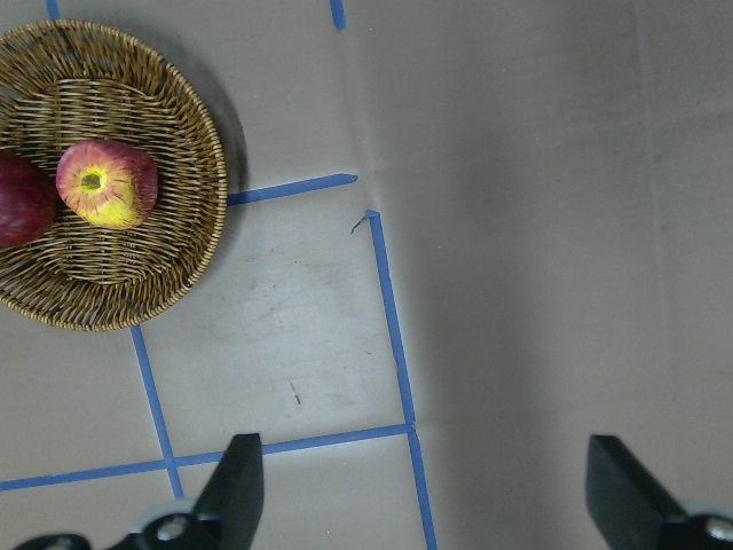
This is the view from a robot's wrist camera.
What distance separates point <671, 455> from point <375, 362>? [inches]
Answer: 11.4 in
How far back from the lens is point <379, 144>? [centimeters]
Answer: 45.2 cm
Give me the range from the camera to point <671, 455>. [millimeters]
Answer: 498 mm
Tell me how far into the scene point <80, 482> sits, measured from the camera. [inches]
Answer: 20.9 in
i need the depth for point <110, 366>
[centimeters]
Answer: 50.3 cm
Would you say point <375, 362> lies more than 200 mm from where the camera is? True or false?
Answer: true
